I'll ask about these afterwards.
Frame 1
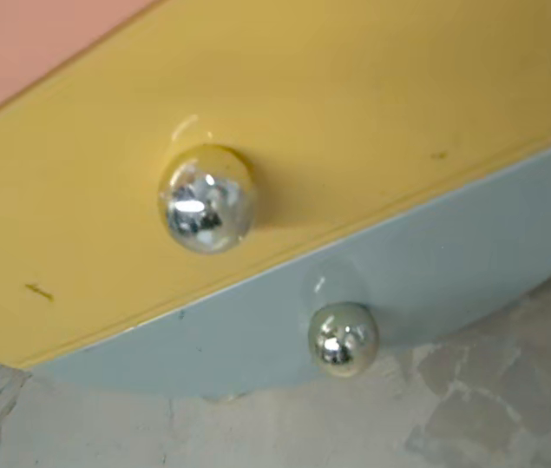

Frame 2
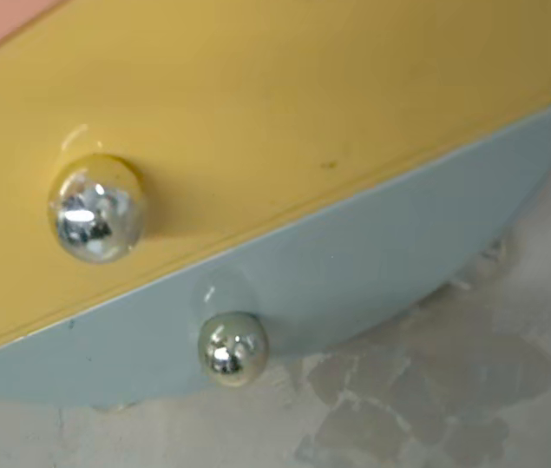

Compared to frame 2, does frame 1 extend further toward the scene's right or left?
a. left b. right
a
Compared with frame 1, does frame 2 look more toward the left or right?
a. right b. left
a
